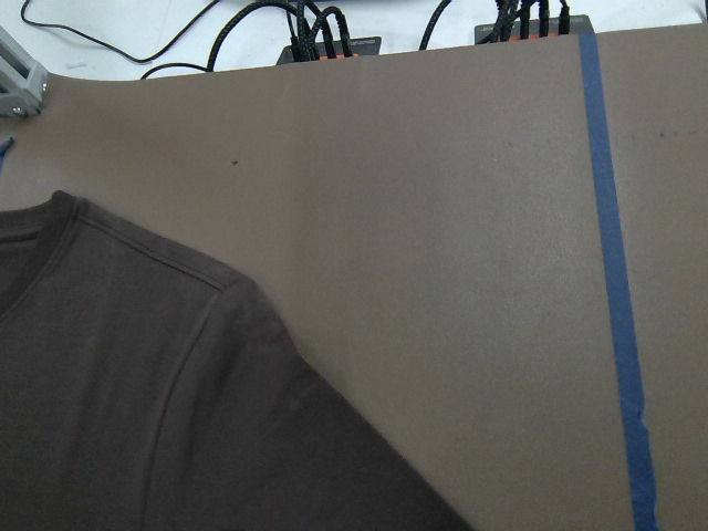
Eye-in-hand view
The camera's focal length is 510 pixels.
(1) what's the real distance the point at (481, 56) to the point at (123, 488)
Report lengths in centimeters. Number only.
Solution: 31.9
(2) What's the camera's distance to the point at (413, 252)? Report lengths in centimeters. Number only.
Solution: 27.8
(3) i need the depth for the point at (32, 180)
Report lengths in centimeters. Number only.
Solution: 35.6
